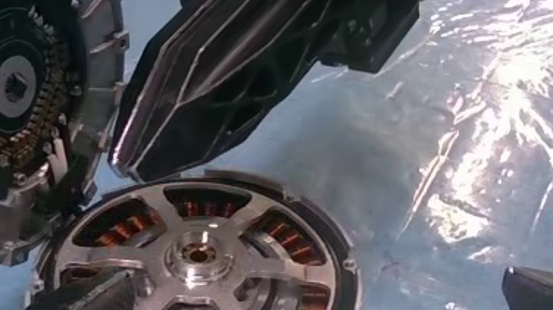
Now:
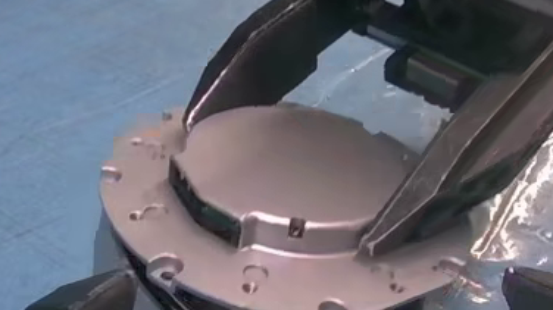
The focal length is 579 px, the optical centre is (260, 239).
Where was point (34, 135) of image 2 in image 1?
out of view
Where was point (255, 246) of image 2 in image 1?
moved
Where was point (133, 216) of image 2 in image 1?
moved
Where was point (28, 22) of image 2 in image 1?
out of view
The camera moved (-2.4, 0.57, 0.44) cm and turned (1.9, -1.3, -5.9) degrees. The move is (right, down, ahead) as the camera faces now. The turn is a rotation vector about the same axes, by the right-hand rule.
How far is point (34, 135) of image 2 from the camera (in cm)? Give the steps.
Same point in image 1: out of view, so can't triangulate
Depth by eye: about 25.4 cm
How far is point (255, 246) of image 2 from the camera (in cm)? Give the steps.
Same point in image 1: it moved, so can't triangulate
Depth by eye: about 12.2 cm
